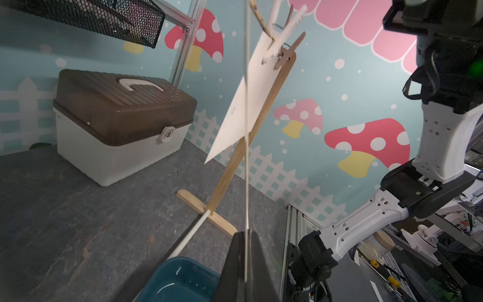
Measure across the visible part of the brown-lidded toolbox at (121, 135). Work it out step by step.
Real size ≈ 27.6 cm
Opposite edges: (117, 180), (127, 75)
Apparent size = √((127 − 117)² + (180 − 75)²) = 105 px
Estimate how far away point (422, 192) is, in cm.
35.8
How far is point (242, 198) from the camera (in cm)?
65.8
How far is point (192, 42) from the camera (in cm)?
72.2
